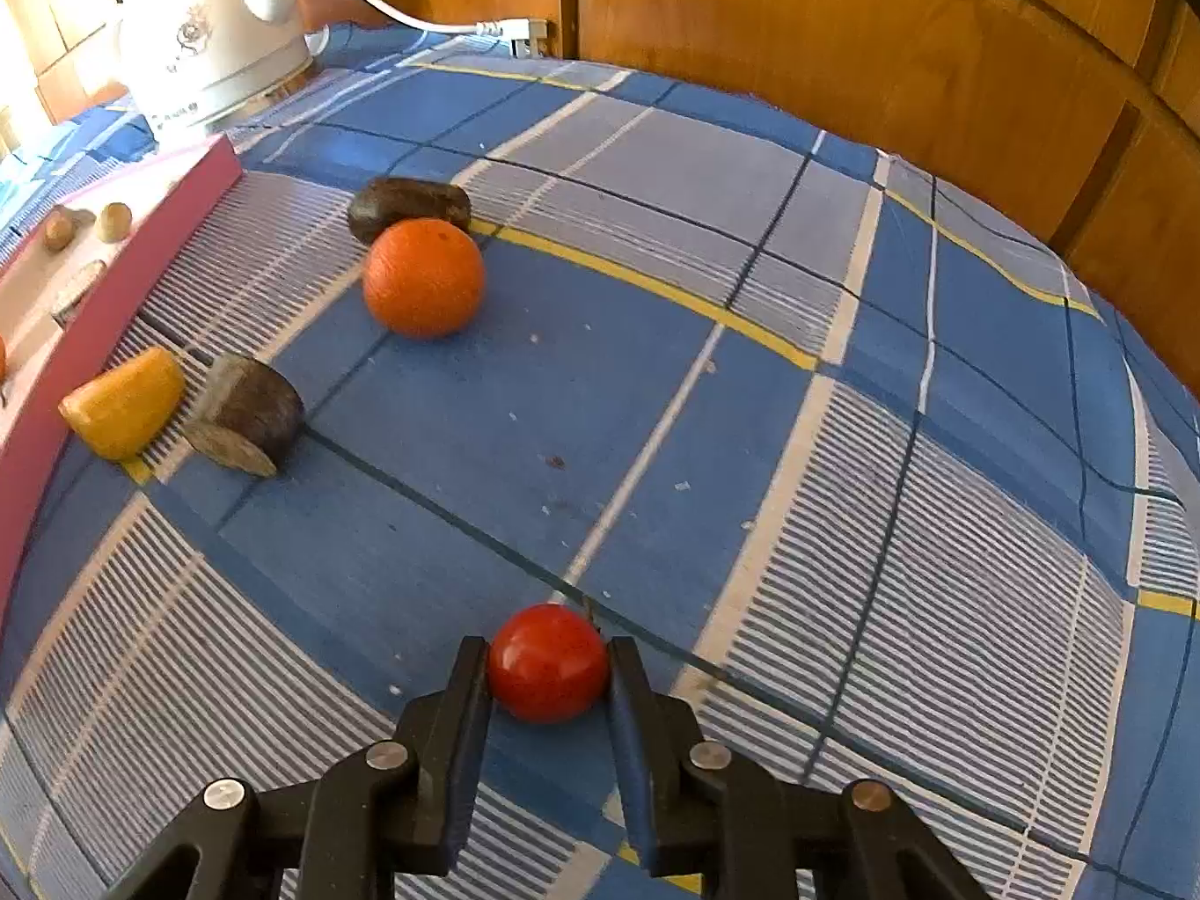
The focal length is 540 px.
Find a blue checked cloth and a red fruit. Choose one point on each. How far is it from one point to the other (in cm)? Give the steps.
Blue checked cloth: at (770, 396), depth ≈ 16.1 cm
Red fruit: at (545, 654), depth ≈ 10.8 cm
Gap in the image plane ≈ 9.7 cm
Depth gap = 16.1 - 10.8 = 5.3 cm
Distance = √(gap in the image plane² + depth gap²) = √(9.7² + 5.3²) = 11.1 cm
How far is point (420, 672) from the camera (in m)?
0.128
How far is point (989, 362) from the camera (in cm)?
16.7
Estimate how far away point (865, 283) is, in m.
0.184
